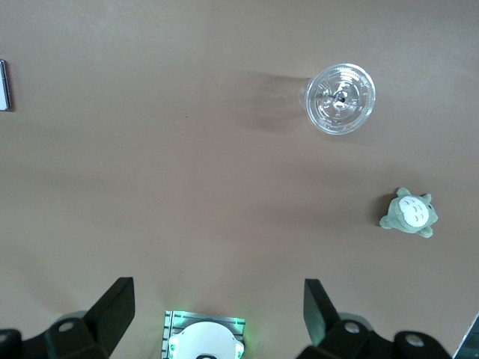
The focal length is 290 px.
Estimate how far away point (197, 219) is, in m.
0.619
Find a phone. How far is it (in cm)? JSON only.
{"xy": [5, 104], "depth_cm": 51.8}
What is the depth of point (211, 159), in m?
0.577
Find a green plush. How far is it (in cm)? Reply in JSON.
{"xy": [412, 213], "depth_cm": 55.5}
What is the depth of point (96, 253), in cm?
64.1
